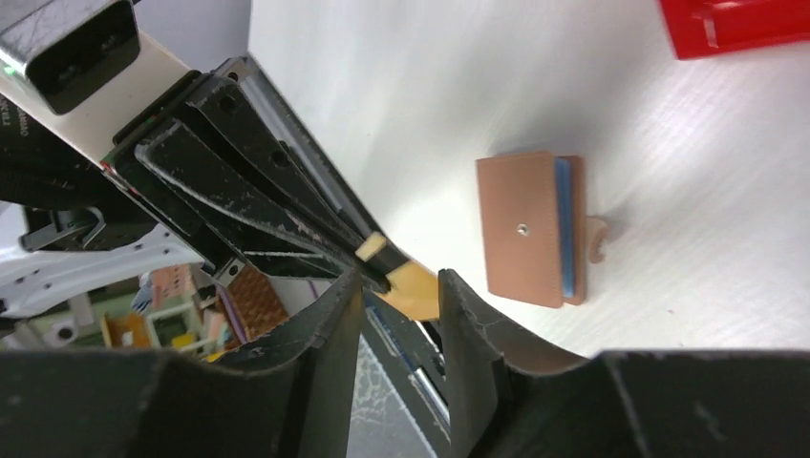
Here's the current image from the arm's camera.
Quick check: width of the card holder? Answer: 0.073 metres.
